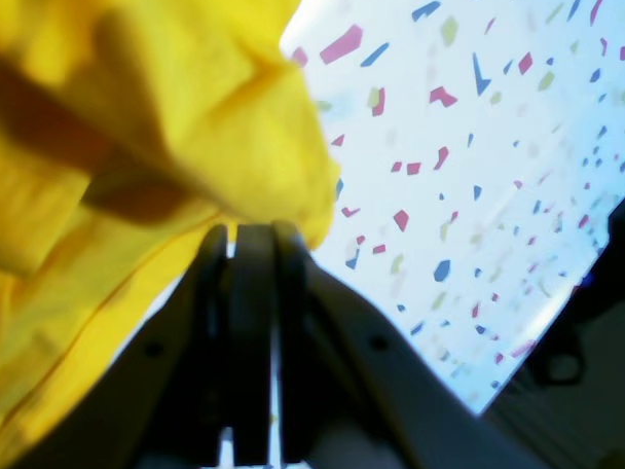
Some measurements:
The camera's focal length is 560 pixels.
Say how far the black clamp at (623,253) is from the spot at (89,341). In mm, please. 404 mm or so.
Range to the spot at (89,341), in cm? Maybe 19.8 cm.
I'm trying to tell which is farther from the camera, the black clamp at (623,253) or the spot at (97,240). Probably the black clamp at (623,253).
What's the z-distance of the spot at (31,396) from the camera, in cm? It's roughly 19.0 cm from the lens.
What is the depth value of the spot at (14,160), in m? Roughly 0.149 m.
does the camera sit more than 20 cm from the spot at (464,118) yes
